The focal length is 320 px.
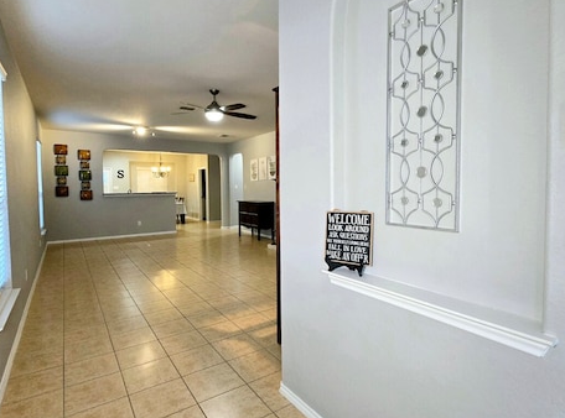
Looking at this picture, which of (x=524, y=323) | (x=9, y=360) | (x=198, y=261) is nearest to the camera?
(x=524, y=323)

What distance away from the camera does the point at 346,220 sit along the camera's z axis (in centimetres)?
150

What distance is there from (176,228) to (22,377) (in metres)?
6.91

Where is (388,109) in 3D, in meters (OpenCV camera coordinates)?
(0.46, -0.44, 1.36)

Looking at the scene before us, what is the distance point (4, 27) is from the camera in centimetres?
251

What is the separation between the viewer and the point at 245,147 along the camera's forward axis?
8620 millimetres

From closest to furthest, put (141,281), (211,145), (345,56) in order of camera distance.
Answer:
1. (345,56)
2. (141,281)
3. (211,145)

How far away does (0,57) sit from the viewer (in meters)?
2.31

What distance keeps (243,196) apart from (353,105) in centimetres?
754

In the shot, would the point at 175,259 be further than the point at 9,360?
Yes

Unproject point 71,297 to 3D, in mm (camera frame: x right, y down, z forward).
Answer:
(-2411, 995, 3796)

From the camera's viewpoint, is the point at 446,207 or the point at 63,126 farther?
the point at 63,126

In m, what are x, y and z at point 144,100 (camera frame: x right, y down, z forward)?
(-2.04, -1.62, 4.69)

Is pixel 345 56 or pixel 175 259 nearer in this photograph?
pixel 345 56

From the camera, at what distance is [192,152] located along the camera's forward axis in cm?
871

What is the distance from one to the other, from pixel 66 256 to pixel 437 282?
641 centimetres

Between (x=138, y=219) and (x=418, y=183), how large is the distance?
7.82m

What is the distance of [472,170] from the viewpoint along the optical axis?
1.11 metres

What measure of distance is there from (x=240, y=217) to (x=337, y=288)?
6.68 meters

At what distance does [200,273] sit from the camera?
474cm

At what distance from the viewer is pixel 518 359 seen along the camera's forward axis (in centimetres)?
93

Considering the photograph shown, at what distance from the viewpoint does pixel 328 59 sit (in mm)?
1483

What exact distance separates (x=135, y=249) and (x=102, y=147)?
8.80 feet
